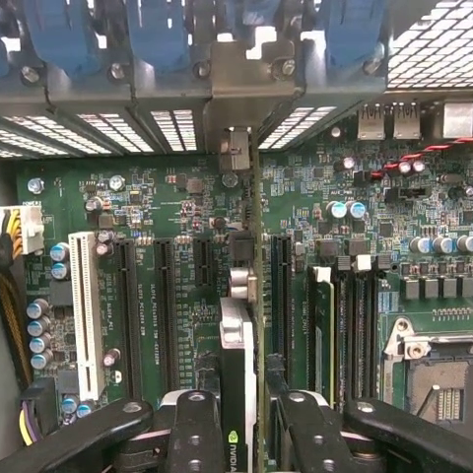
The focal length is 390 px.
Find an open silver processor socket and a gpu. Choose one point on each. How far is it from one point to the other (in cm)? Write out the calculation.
Open silver processor socket: pixel (446, 378), depth ≈ 21.5 cm
Gpu: pixel (238, 374), depth ≈ 13.3 cm
Offset in the image plane ≈ 12.5 cm
Depth offset = 21.5 − 13.3 = 8.2 cm
Total distance = √(offset in the image plane² + depth offset²) = √(12.5² + 8.2²) = 14.9 cm
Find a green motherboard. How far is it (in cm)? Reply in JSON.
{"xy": [152, 207], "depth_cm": 20.3}
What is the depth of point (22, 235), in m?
0.180
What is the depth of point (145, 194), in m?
0.202
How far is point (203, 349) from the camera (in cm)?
21.0
